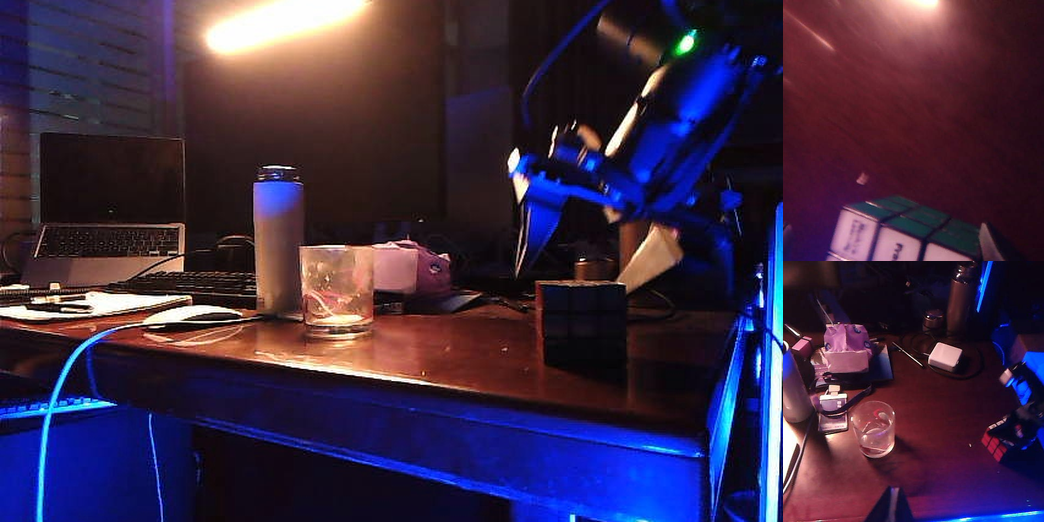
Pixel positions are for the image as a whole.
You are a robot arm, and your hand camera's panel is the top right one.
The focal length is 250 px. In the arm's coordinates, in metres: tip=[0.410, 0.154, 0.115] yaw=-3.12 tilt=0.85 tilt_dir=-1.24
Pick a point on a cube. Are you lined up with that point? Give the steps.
Cube: pixel (905, 231)
Going straight down, the gripper lands at: (886, 225)
Error right in the picture ≈ 0.009 m
Error up in the picture ≈ -0.002 m
Picture right, in the arm's axes = (cos(yaw), sin(yaw)) = (cos(-3.12), sin(-3.12)) = (-1.000, -0.022)
Picture up, in the arm's axes = (-sin(yaw), cos(yaw)) = (0.022, -1.000)
Move = error right × picture right + error up × picture up = 0.009 × (-1.000, -0.022) + (-0.002) × (0.022, -1.000) = (-0.009, 0.002) m
New position = tip + move = (0.410, 0.154) + (-0.009, 0.002) = (0.401, 0.156) m
Length of the move = √((-0.009)² + 0.002²) = 0.009 m
Lined up (within 0.02 m)? 0.009 < 0.02, so yes
